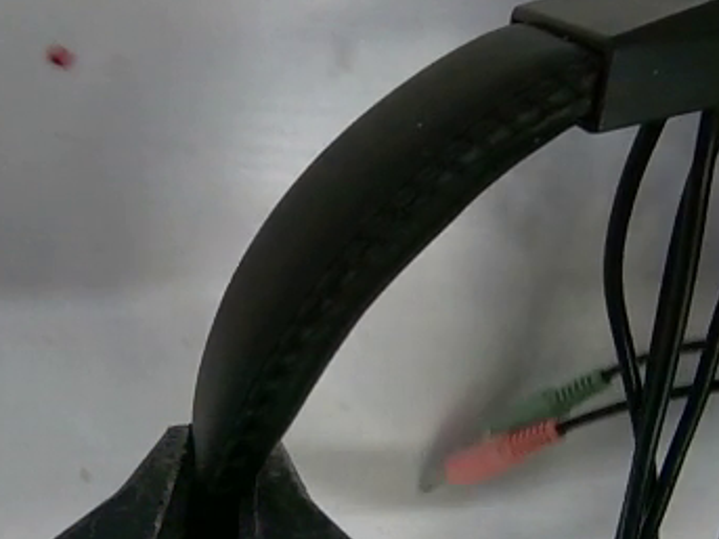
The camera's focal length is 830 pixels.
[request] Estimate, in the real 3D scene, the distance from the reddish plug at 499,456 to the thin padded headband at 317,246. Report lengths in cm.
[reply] 13.9
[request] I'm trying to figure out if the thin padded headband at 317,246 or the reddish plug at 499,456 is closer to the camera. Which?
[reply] thin padded headband
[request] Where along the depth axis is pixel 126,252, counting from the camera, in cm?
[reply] 17.7
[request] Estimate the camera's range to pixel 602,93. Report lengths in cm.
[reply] 9.9
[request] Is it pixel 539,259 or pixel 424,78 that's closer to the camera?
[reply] pixel 424,78
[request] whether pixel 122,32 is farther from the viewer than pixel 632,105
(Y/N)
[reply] Y.
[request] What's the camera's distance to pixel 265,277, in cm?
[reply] 10.7
